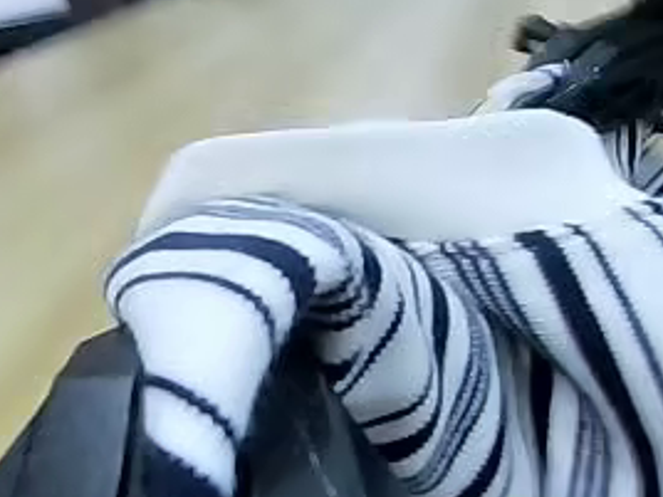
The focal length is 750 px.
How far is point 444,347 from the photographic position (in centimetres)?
9.6

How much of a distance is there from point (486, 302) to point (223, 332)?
0.051 metres

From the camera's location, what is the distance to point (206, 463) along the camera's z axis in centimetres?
6.0

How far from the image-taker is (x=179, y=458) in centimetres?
6.0

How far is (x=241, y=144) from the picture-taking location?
10.6 centimetres

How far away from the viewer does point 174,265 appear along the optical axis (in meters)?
0.074

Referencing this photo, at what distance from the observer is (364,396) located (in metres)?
0.088

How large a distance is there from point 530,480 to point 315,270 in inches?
2.22

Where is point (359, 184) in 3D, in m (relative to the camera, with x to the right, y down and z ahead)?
(0.004, -0.009, 0.107)

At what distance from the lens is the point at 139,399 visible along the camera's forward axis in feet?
0.209

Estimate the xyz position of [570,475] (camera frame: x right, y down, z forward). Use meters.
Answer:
(0.034, 0.034, 0.114)

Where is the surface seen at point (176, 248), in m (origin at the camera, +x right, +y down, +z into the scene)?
(-0.016, 0.000, 0.077)

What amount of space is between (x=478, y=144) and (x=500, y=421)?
0.128ft

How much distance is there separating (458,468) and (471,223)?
3.3cm

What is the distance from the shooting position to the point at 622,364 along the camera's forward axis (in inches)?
4.29

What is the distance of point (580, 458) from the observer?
11.4cm
